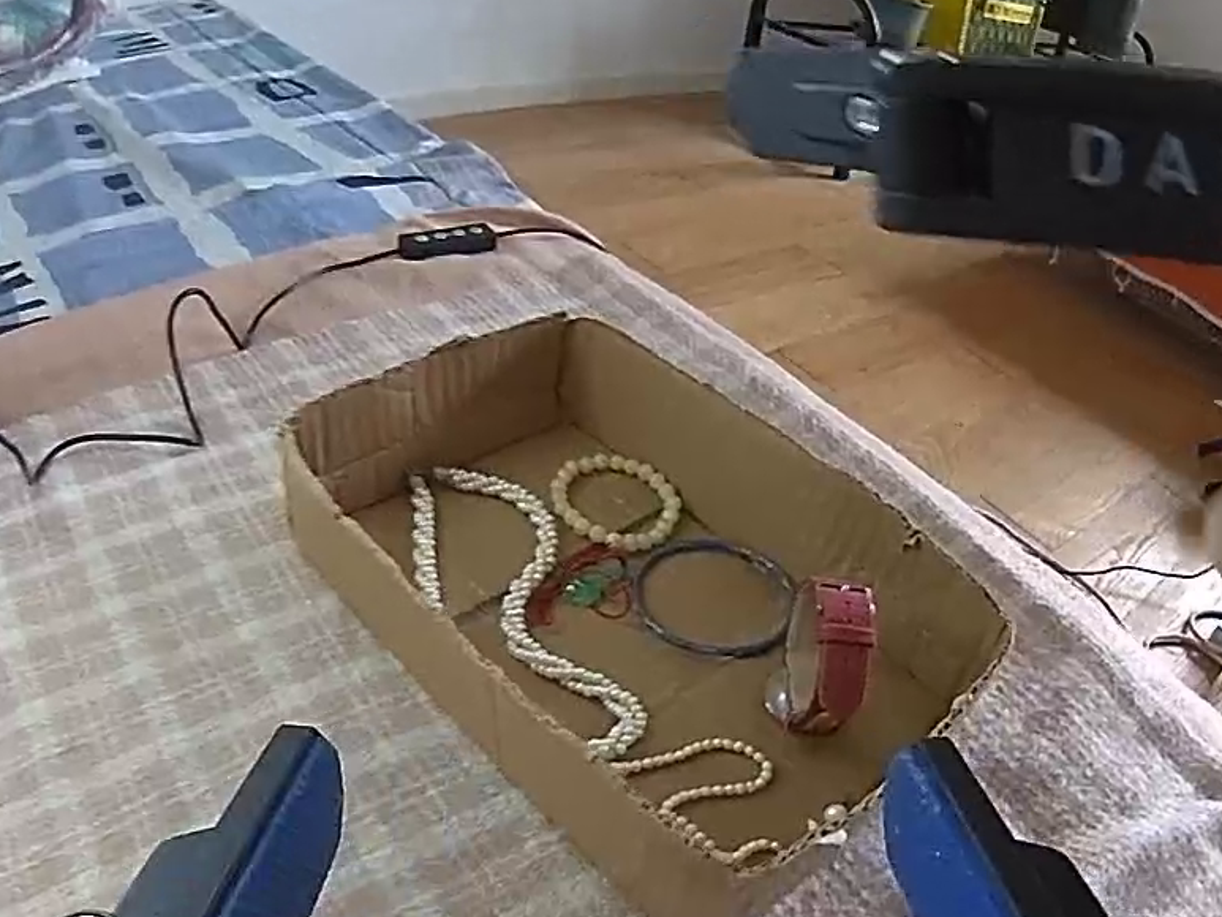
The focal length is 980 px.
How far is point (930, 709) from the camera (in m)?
0.375
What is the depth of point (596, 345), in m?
0.465
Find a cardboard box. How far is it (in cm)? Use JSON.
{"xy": [517, 402], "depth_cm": 46.8}
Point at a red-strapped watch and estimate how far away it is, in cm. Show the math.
Location: (824, 666)
Opposite edges: (806, 733), (845, 580)
Size in pixels = √((845 − 806)² + (733 − 580)²) = 158 px
Real size ≈ 5.6 cm
Depth = focal length × real size / size in pixels = 980 × 5.6 / 158 = 34.7 cm
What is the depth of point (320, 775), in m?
0.112
